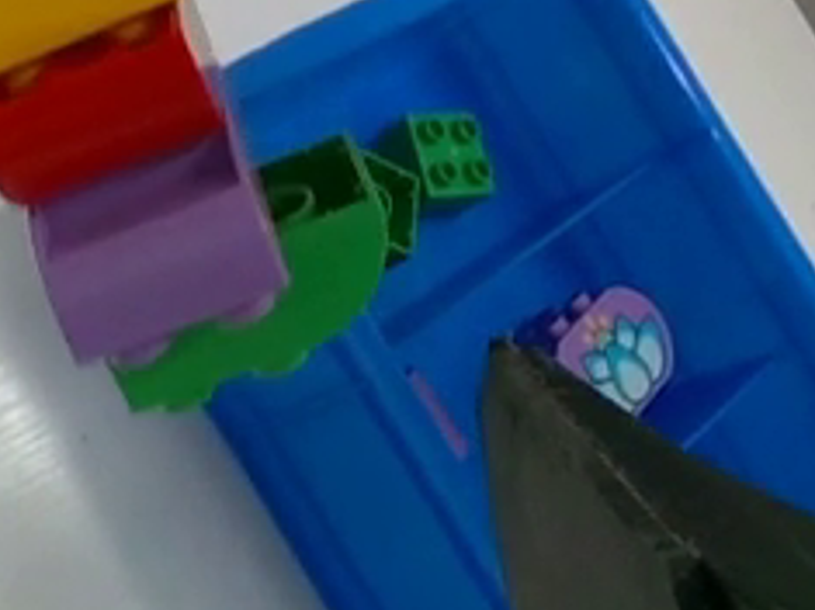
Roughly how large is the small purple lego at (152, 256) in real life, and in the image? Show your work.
Actual size ~ 3.2 cm
Edges: (49, 301), (266, 208)
Size in the image = sqrt((266 - 49)**2 + (301 - 208)**2) = 236 px
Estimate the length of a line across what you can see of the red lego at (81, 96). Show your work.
Actual size ~ 1.8 cm
Edges: (61, 48), (112, 170)
Size in the image = sqrt((112 - 61)**2 + (170 - 48)**2) = 132 px
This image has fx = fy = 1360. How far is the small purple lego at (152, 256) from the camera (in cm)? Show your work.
Depth = focal length * actual size / size in the image = 1360 * 3.2 / 236 = 18.4 cm
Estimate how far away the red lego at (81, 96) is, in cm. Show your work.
Depth = focal length * actual size / size in the image = 1360 * 1.8 / 132 = 18.5 cm
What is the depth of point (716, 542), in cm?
8.8
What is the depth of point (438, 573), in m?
0.369
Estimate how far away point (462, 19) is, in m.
0.514
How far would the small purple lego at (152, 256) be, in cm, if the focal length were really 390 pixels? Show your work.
Depth = focal length * actual size / size in the image = 390 * 3.2 / 236 = 5.3 cm
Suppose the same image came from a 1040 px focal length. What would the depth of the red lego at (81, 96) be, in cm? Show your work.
Depth = focal length * actual size / size in the image = 1040 * 1.8 / 132 = 14.2 cm
